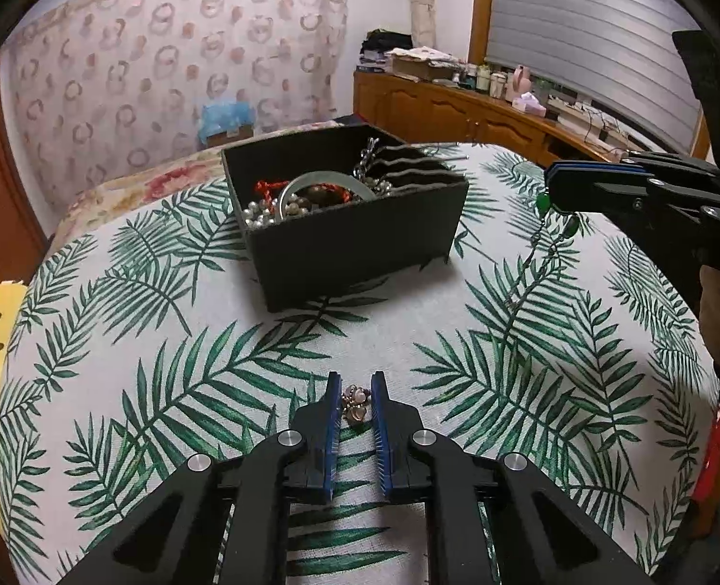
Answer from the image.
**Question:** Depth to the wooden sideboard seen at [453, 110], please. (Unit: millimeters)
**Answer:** 1295 millimeters

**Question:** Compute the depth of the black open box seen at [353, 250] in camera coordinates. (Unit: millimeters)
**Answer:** 153 millimeters

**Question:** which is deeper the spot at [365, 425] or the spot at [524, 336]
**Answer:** The spot at [524, 336]

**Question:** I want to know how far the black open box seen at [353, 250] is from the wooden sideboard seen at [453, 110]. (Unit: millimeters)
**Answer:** 1564 millimeters

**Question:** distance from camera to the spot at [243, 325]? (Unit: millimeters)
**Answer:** 152 millimeters

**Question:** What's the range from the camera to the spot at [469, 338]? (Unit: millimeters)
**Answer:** 154 millimeters

